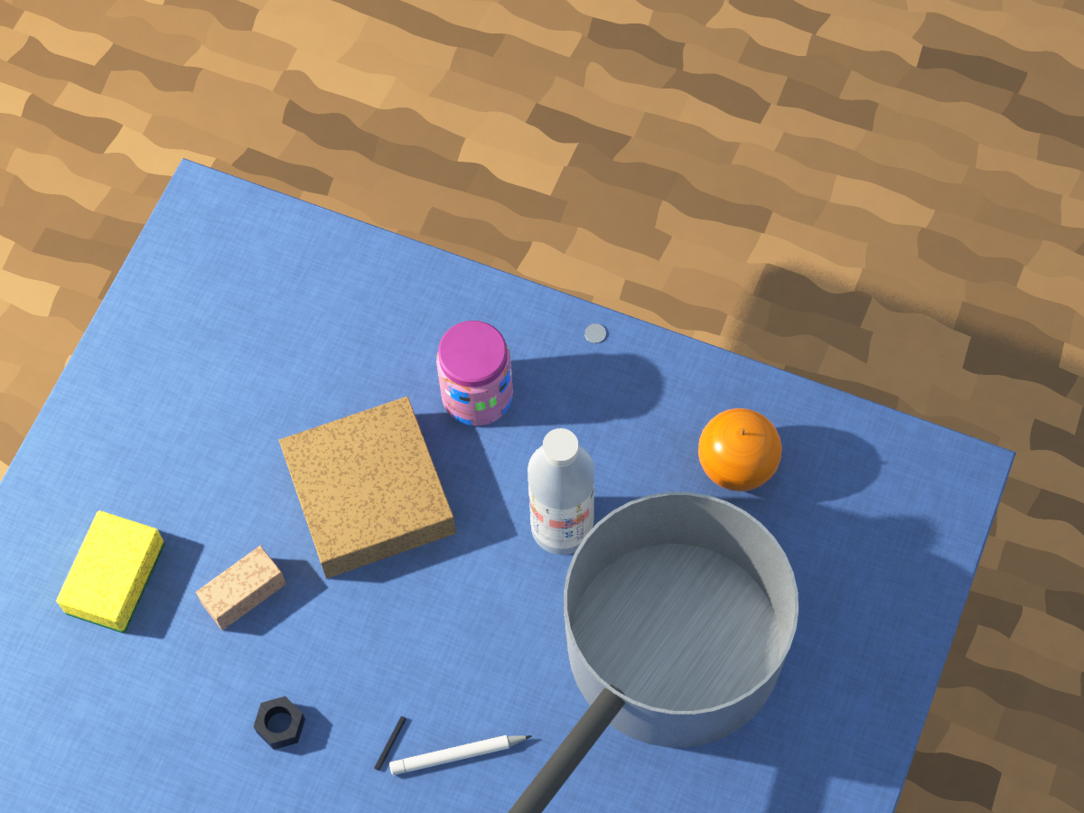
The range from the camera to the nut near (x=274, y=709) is 177 cm.
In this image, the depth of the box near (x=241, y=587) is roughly 180 cm.
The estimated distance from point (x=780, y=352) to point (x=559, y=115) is 48 cm.
